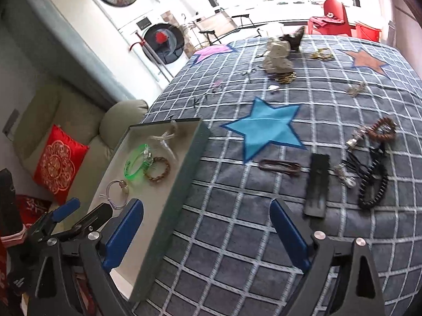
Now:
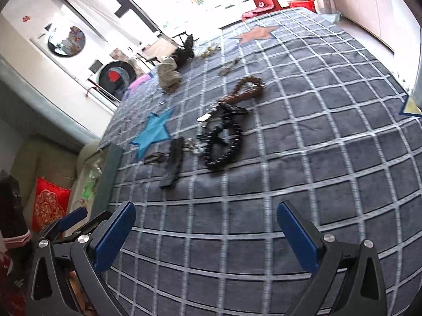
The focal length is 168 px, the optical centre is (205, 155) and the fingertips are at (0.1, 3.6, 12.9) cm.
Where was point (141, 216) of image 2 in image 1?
[261, 245]
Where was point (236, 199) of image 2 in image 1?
[377, 242]
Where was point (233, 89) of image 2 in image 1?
[375, 124]
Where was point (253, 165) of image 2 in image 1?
[390, 213]
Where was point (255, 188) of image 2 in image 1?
[389, 234]
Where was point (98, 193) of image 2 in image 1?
[175, 188]
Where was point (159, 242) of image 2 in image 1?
[290, 281]
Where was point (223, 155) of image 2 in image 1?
[375, 196]
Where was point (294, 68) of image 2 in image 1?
[411, 125]
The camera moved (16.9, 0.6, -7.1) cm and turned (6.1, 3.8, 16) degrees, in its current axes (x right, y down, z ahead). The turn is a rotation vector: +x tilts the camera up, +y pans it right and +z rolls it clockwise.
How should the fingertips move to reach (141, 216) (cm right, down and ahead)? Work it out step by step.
In image 1: (261, 245)
Lens distortion: too large to triangulate
Estimated depth ≈ 21.9 cm
Right of the camera ≈ -9.2 cm
Down from the camera ≈ 8.9 cm
From the fingertips = (right, down, depth) - fingertips = (-9.2, 8.9, 21.9) - (0.1, 3.6, 12.9) = (-9.3, 5.3, 9.0) cm
Is that point where the fingertips would close? no
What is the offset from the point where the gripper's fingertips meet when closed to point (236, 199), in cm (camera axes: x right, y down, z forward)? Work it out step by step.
In image 1: (377, 242)
Lens distortion: too large to triangulate
Estimated depth ≈ 16.1 cm
Right of the camera ≈ 3.1 cm
Down from the camera ≈ 4.4 cm
From the fingertips = (right, down, depth) - fingertips = (3.1, 4.4, 16.1) - (0.1, 3.6, 12.9) = (3.0, 0.8, 3.2) cm
Is that point where the fingertips would close? no
